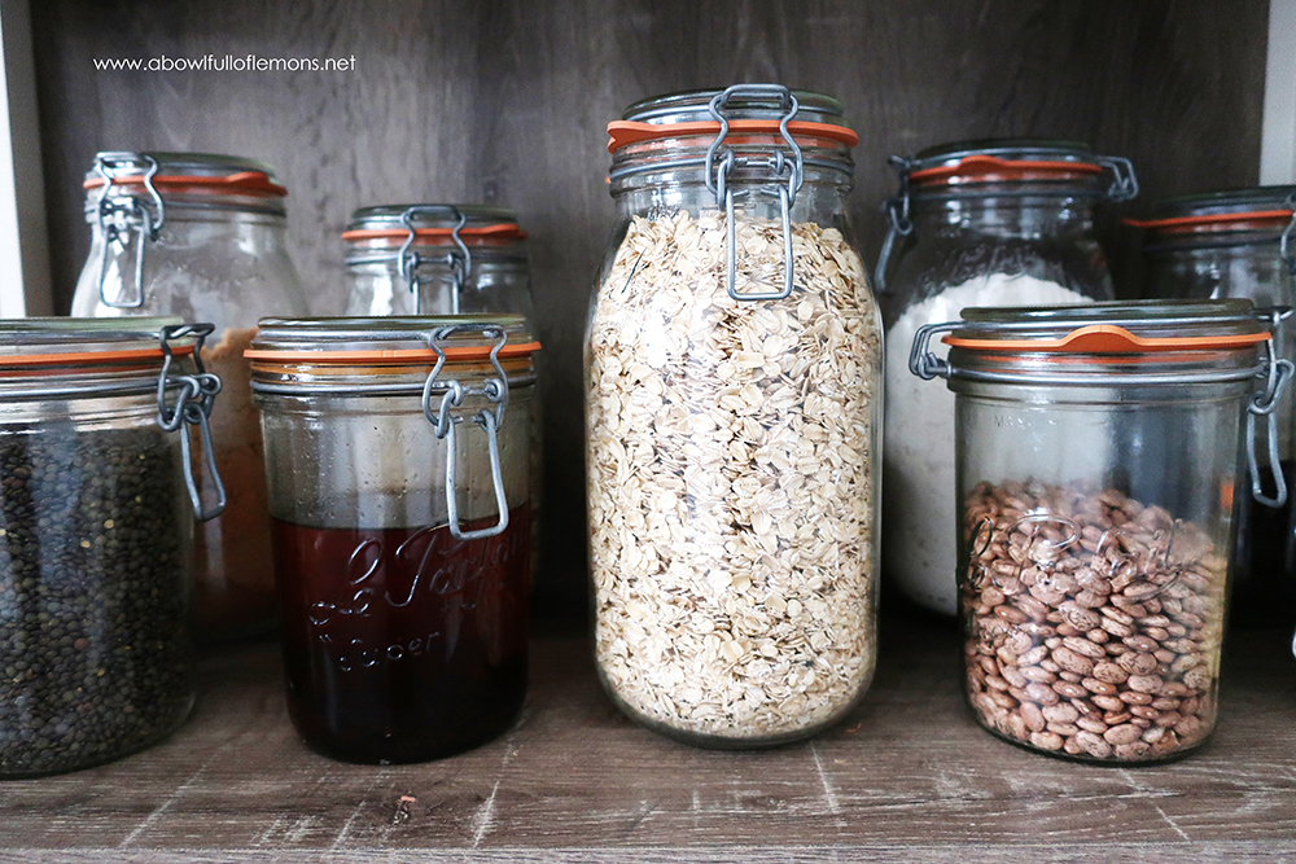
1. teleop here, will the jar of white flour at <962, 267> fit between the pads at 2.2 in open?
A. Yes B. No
B
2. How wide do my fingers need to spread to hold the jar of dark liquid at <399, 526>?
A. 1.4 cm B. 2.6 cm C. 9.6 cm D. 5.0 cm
C
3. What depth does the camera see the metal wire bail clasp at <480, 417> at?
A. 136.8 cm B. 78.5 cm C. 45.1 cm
C
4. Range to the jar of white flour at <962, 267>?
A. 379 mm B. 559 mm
B
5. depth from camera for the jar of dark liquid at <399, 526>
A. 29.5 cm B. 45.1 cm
B
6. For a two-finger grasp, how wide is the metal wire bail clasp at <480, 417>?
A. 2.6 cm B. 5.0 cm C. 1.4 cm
A
